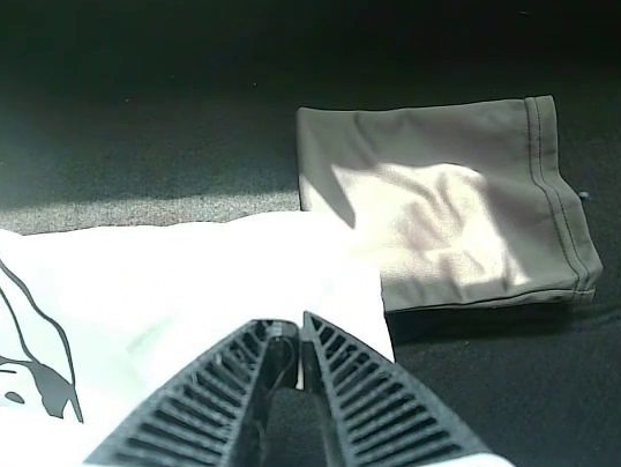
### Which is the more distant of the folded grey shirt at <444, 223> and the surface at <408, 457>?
the folded grey shirt at <444, 223>

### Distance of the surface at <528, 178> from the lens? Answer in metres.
~0.333 metres

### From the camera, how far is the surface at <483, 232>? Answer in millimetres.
~320 millimetres

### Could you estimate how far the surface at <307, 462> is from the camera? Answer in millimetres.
~284 millimetres

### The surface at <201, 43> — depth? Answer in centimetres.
~39.8 centimetres

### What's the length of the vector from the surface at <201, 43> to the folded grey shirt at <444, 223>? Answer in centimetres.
~22.7 centimetres

